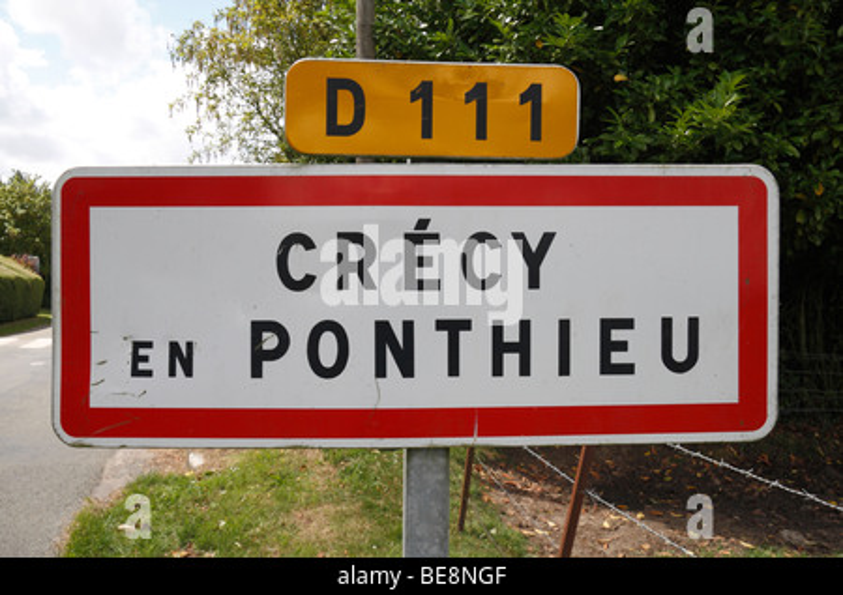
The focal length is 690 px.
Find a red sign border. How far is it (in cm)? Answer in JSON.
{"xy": [420, 193], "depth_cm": 126.9}
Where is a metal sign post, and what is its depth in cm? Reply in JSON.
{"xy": [426, 502], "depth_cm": 124.6}
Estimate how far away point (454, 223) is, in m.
1.267
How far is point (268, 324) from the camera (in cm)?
126.5
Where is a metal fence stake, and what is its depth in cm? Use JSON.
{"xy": [576, 502], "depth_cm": 234.4}
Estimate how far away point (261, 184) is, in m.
1.273
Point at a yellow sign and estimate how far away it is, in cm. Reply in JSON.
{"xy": [431, 109], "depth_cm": 129.7}
